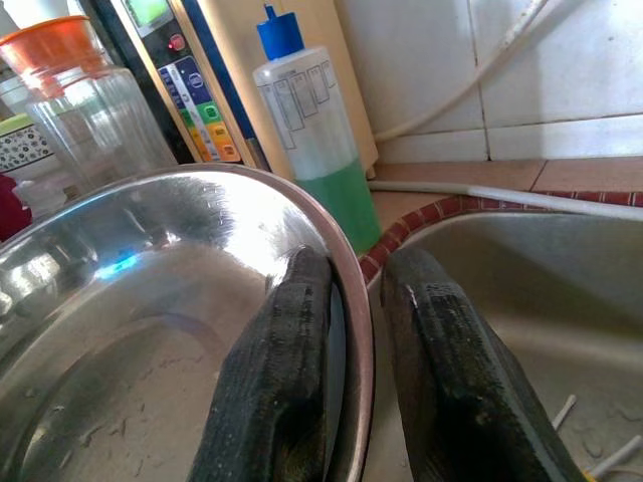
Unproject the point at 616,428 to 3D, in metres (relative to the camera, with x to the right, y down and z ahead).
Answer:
(0.234, 0.153, 0.319)

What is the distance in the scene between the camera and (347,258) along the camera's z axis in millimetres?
104

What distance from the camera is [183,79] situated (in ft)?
1.207

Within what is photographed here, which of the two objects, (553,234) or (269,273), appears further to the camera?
(553,234)

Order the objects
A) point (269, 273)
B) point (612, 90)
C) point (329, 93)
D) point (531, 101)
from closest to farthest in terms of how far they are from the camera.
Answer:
1. point (269, 273)
2. point (329, 93)
3. point (612, 90)
4. point (531, 101)

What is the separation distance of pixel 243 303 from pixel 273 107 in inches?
7.74

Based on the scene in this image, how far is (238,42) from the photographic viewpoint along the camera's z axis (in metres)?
0.313

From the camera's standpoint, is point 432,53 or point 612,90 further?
point 432,53

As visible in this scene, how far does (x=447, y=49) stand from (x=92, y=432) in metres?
0.411

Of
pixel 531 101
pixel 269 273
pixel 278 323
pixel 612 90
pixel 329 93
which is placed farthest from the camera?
pixel 531 101

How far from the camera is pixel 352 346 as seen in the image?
8.5 centimetres

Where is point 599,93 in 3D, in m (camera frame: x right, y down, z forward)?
(0.237, -0.121, 0.341)

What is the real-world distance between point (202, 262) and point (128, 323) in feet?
0.144

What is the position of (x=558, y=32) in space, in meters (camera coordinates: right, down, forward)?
(0.197, -0.169, 0.334)

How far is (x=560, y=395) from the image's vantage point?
355 mm

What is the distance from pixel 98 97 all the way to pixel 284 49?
159 millimetres

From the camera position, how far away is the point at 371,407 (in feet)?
0.262

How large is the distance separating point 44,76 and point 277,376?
35.6 centimetres

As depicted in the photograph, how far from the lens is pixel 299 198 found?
13.2 cm

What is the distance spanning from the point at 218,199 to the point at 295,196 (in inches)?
1.64

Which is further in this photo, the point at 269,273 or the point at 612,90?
the point at 612,90

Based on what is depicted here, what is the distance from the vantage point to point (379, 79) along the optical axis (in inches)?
17.86

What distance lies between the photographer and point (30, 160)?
1.235 ft
